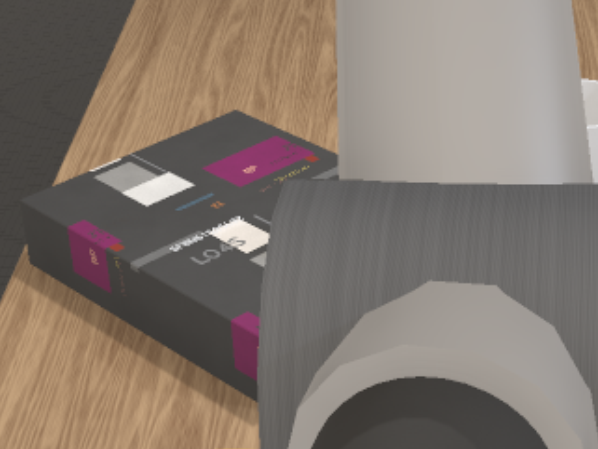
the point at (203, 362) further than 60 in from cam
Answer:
No.
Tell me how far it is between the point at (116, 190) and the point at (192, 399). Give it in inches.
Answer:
7.9 in.
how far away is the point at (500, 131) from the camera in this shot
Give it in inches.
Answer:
18.3 in.
